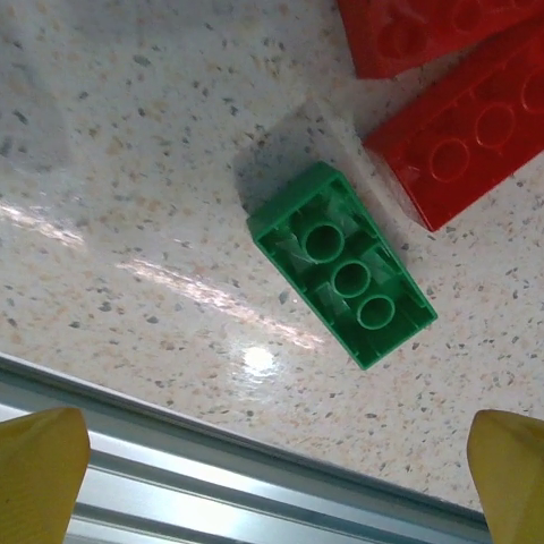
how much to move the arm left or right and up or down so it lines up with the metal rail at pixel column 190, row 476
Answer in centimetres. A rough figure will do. 4cm left, 9cm down.
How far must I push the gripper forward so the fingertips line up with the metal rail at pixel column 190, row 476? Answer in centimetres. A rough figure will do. 6cm.
